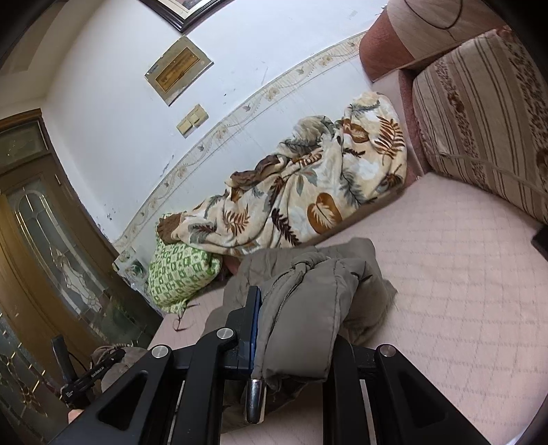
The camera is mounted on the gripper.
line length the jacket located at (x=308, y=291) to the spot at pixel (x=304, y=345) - 3 centimeters
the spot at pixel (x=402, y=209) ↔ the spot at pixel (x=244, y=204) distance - 56 centimeters
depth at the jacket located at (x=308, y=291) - 9 centimeters
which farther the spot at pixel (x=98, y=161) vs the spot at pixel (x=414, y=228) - The spot at pixel (x=98, y=161)
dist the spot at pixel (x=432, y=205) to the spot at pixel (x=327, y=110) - 61 centimeters
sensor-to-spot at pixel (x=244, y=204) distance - 82 centimeters
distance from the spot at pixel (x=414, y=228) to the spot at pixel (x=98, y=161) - 171 centimeters
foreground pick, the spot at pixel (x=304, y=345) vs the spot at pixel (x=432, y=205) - The spot at pixel (x=304, y=345)
